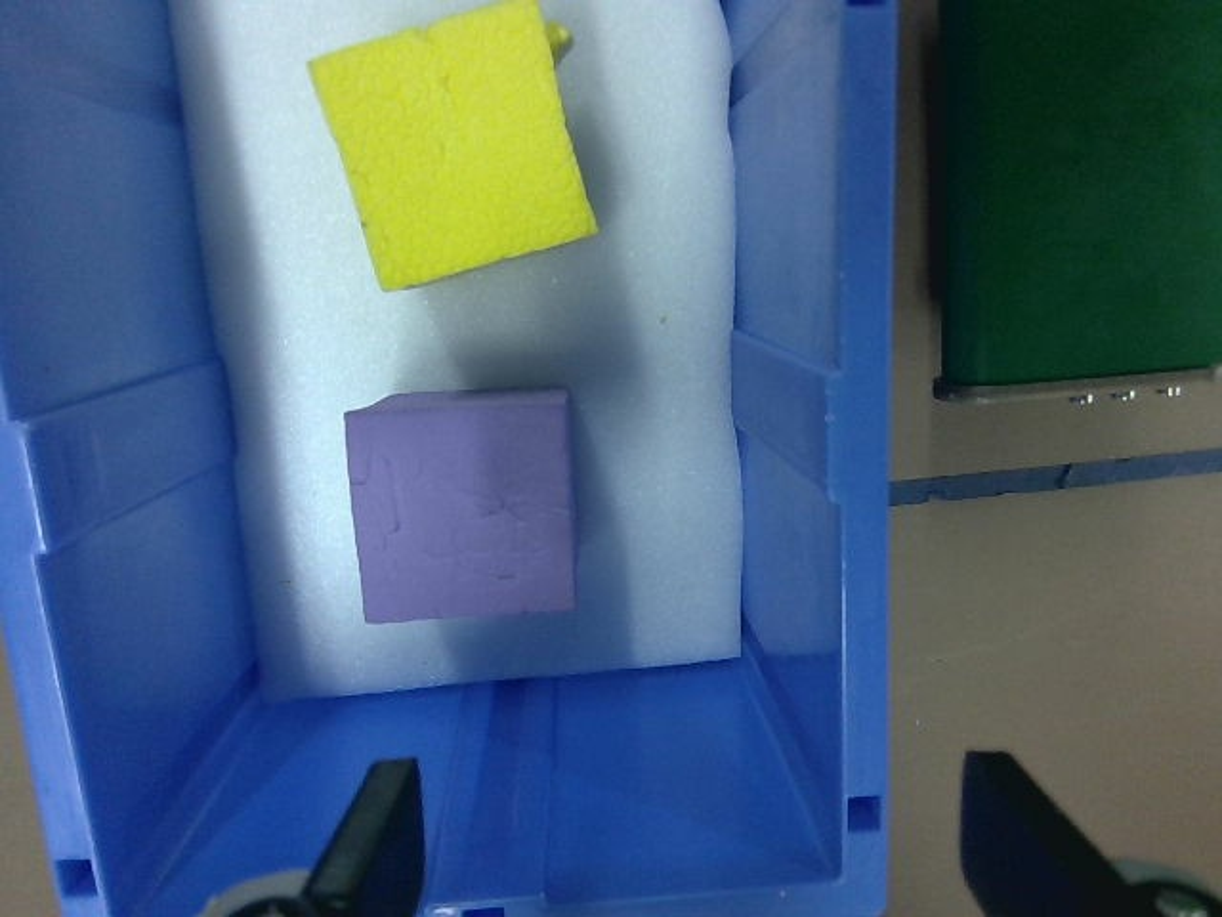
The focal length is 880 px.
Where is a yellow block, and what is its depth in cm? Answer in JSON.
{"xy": [443, 113], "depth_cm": 22.2}
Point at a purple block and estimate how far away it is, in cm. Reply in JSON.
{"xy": [461, 478], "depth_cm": 24.4}
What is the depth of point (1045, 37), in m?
0.250
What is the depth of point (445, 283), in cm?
29.0
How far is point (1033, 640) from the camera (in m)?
0.364
